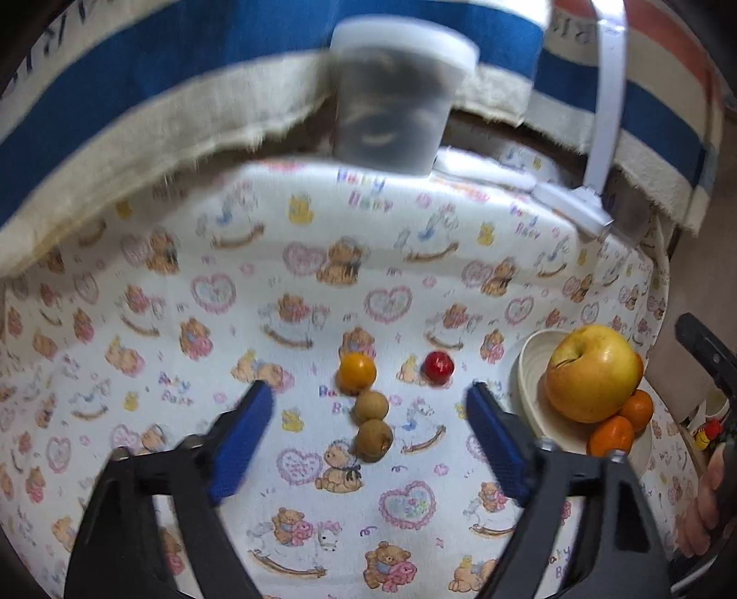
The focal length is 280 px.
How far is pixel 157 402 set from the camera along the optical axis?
160 mm

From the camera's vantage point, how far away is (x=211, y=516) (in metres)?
0.041

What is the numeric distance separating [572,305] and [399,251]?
22.4 centimetres

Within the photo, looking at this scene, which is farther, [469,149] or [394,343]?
[469,149]

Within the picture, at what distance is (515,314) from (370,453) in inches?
7.31

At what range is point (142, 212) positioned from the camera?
13.9 centimetres

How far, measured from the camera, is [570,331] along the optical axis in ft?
0.907

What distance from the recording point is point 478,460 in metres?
0.172

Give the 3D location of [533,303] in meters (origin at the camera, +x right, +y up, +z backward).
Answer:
(0.164, 0.004, -0.245)

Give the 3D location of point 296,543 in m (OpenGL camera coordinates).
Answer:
(-0.039, -0.132, -0.114)

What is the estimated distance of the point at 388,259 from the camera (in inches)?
7.61

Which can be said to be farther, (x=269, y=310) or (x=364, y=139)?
(x=269, y=310)

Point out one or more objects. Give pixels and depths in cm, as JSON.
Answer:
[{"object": "yellow apple", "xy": [594, 373], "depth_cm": 15.7}, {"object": "small orange fruit", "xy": [357, 372], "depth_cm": 19.9}, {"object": "small red fruit", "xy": [439, 367], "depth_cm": 22.0}, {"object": "cream plate", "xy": [530, 364], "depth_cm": 24.6}]

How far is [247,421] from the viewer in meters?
0.081

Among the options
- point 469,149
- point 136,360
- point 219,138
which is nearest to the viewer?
point 219,138

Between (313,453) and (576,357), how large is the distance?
0.216m

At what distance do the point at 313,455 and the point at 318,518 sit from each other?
0.142 feet

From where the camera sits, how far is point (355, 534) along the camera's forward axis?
124 mm
